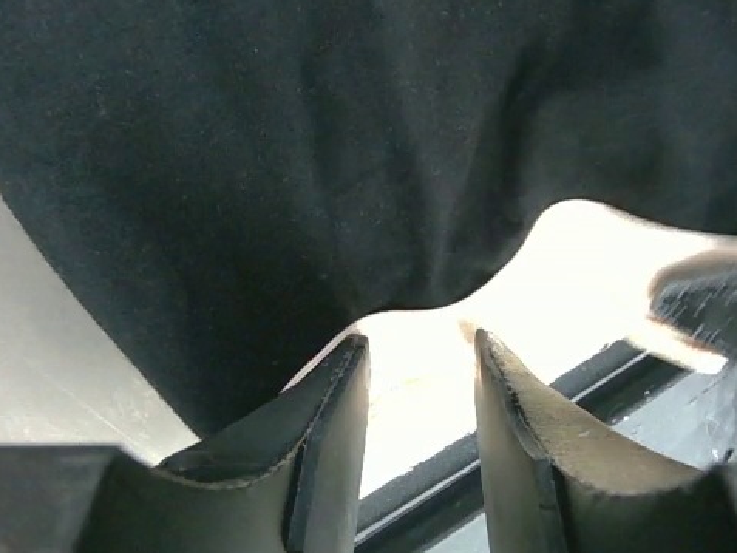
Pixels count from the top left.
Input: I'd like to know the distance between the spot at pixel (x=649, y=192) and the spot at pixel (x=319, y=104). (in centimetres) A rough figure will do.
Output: 11 cm
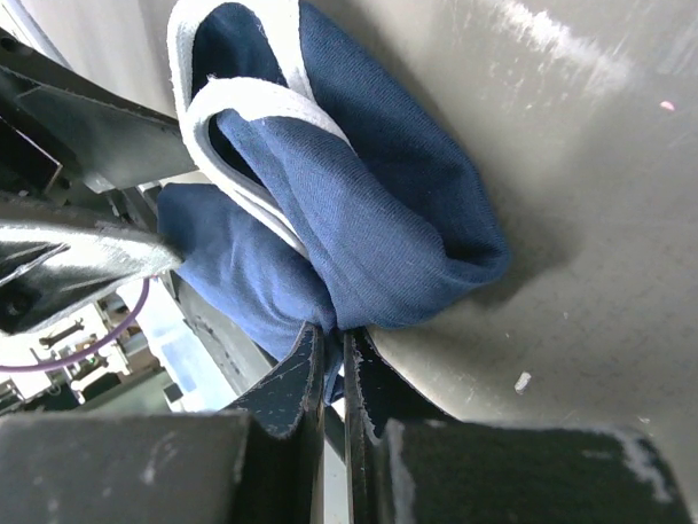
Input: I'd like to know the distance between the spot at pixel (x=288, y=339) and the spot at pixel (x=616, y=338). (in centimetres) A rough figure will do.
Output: 10 cm
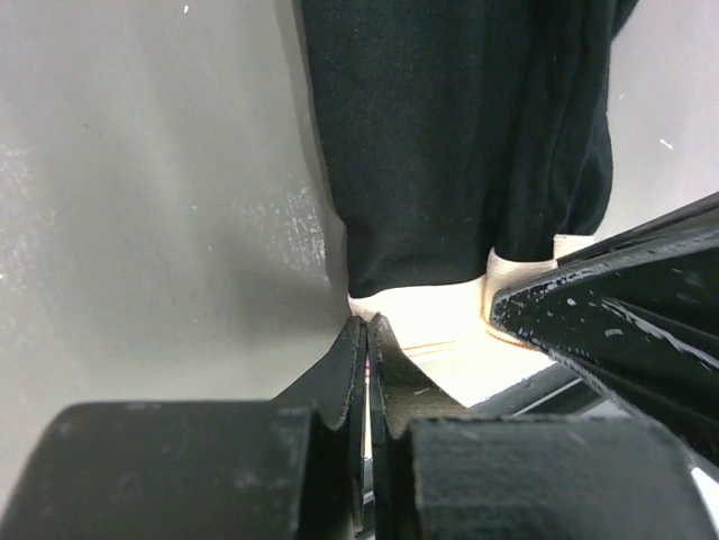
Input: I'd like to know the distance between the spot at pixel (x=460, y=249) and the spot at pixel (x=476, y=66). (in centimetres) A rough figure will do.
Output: 6 cm
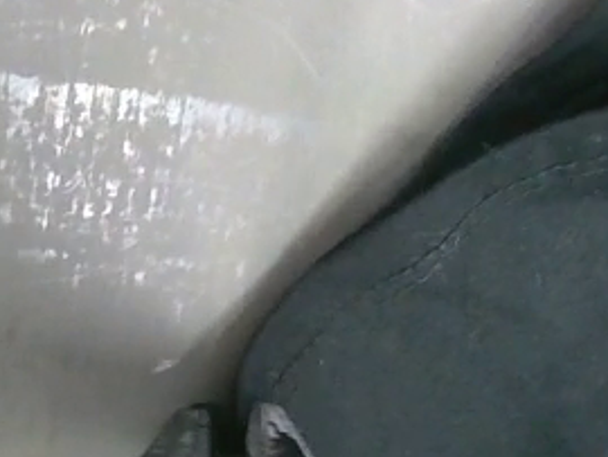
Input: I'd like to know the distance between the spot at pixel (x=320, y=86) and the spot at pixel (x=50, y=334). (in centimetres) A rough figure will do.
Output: 6 cm
